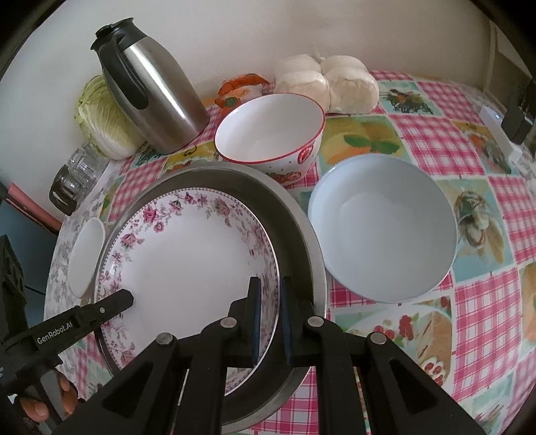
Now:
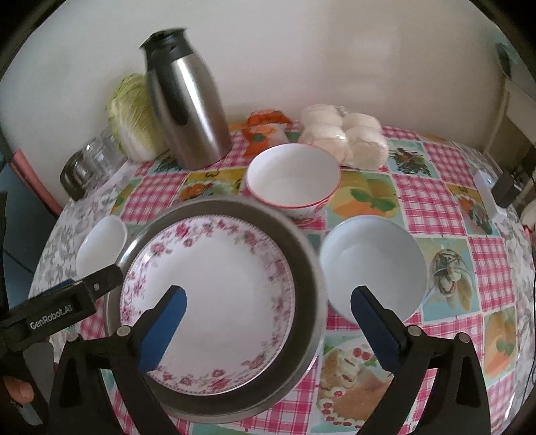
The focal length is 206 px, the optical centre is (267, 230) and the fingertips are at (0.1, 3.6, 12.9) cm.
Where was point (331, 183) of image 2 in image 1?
[314, 126]
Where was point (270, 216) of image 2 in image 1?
[240, 176]
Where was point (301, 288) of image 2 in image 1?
[292, 259]
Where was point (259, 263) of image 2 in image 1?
[237, 235]
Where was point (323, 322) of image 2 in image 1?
[325, 298]
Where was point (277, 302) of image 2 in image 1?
[263, 282]
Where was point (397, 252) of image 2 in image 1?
[412, 196]
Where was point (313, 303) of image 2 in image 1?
[307, 278]
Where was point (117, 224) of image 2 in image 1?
[98, 225]
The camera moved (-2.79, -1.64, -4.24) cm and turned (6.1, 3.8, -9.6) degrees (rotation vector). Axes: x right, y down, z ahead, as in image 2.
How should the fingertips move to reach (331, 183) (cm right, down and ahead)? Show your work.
Same point in image 1: (314, 126)
Lens distortion: too large to triangulate
Depth ≈ 22.7 cm
Right of the camera ≈ 7.5 cm
Down from the camera ≈ -5.4 cm
Offset = (right, down, depth) - fingertips = (7.5, -5.4, 22.7) - (0.1, 3.6, 12.9) = (7.4, -9.0, 9.8) cm
Is that point where the fingertips would close? no
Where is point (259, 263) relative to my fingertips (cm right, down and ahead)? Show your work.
Same point in image 1: (237, 235)
Lens distortion: small
With the camera's turn undone = (237, 235) rotated by (-6.1, -3.8, 9.6) degrees = (220, 251)
Parallax in x = 220 - 259 = -39 px
Pixels from centre = 220 - 267 = -47 px
Depth = (focal length · move right - pixels from centre · move ahead) / parallax = (206 · (-2.79) - (-47) · (-4.24)) / (-39) = (-574.74 - 199.28) / (-39) = -774.02 / (-39) = 19.8 cm
Right of the camera = (x - centre x) · depth / focal length = (259 - 267) · 19.8 / 206 = -0.8 cm
Down from the camera = (y - centre y) · depth / focal length = (263 - 230) · 19.8 / 206 = 3.2 cm
Offset = (right, down, depth) - fingertips = (-0.8, 3.2, 19.8) - (0.1, 3.6, 12.9) = (-0.9, -0.4, 6.9) cm
Is that point where the fingertips would close? no
